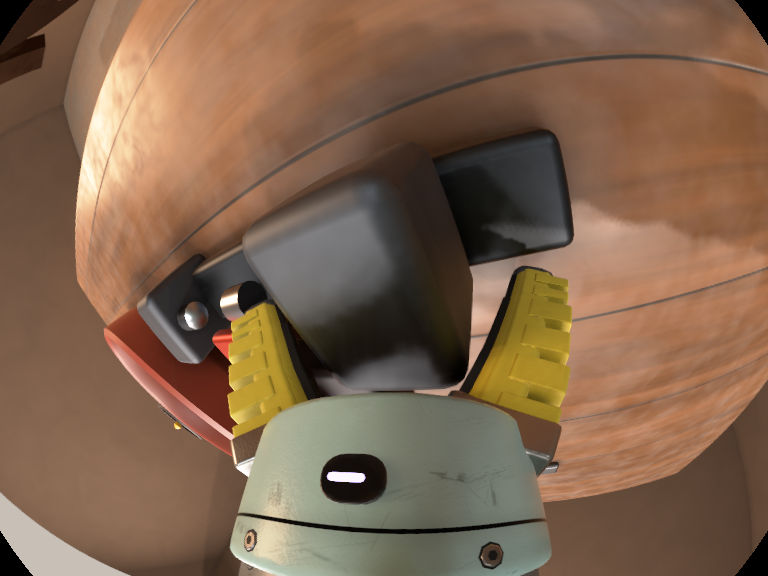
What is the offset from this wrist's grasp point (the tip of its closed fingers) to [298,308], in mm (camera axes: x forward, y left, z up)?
(-45, 29, 7)

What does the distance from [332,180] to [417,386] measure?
6.3 cm

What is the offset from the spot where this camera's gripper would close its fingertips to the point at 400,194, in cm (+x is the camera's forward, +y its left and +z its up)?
(-6.5, 0.2, 3.1)

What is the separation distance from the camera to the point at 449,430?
0.126 feet

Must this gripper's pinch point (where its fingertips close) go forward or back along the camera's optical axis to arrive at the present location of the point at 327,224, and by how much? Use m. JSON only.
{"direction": "back", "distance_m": 0.063}

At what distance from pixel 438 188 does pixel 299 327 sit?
62 millimetres

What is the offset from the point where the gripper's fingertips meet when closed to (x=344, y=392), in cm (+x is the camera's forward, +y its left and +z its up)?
(3.6, 2.9, -5.0)

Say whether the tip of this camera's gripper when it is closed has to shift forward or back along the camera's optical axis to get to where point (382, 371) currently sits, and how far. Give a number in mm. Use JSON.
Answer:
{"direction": "back", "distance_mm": 38}

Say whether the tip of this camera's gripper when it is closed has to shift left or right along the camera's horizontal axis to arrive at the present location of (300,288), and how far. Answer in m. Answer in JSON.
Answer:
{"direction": "left", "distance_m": 0.027}

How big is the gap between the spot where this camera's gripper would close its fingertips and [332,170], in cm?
7.9

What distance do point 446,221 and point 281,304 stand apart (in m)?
0.06

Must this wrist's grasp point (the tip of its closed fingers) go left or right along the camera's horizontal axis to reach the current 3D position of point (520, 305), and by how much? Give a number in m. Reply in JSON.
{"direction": "right", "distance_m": 0.040}

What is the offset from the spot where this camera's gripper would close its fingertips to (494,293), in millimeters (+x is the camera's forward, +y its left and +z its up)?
(28, -57, 9)

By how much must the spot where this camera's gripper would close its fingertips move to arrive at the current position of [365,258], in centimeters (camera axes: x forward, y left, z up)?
(-6.1, 0.9, 1.9)

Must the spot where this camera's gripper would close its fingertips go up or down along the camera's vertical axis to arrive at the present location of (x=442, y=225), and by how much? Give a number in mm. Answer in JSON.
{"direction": "up", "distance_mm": 31}

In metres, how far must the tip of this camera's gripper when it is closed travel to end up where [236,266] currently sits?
0.11

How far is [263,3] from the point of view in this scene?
0.07 metres

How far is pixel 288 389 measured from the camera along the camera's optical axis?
0.07 metres

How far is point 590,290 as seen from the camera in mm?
125

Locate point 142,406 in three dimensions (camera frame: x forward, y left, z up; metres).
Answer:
(1.730, 2.327, -1.142)
